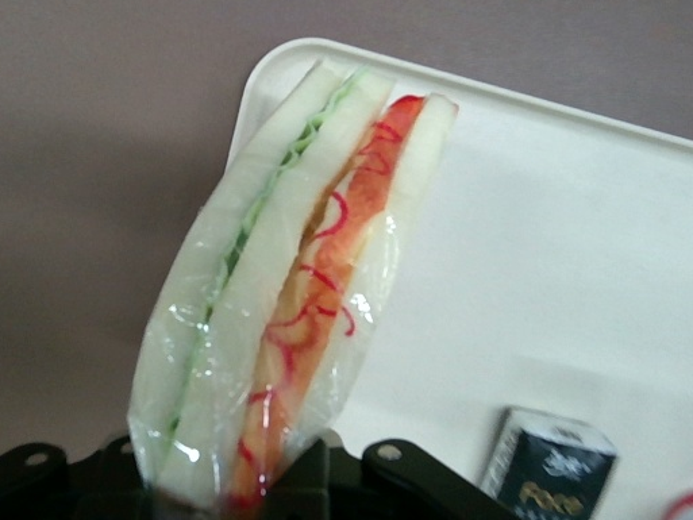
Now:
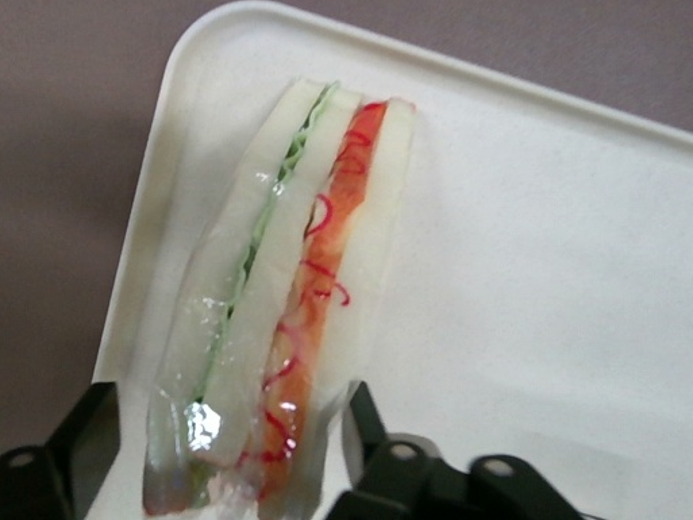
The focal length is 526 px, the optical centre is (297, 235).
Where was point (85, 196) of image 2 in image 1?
[177, 190]
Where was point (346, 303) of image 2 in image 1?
moved
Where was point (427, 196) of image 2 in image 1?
[441, 179]
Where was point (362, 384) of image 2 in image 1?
moved
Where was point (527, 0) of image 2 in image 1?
[511, 29]
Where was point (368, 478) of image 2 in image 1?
on the gripper
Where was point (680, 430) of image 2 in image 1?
[639, 349]
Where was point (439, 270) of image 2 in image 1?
[453, 235]
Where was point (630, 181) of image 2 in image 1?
[593, 161]
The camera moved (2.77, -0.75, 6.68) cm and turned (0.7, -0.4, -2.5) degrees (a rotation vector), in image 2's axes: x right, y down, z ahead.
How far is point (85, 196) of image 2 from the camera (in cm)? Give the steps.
Same point in image 1: (177, 190)
Lens distortion: small
With the camera's turn undone = (177, 190) rotated by (-0.7, 0.4, 2.5) degrees = (183, 191)
Parallax in x = 183 - 85 = 98 px
Pixels from centre = 183 - 297 = -114 px
Depth = (focal length · move right - pixels from centre · move ahead) / parallax = (526 · 2.77 - (-114) · 6.68) / 98 = (1457.02 - (-761.52)) / 98 = 2218.54 / 98 = 22.6 cm
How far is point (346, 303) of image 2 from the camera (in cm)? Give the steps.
Same point in image 1: it moved, so can't triangulate
Depth by eye ≈ 14.8 cm
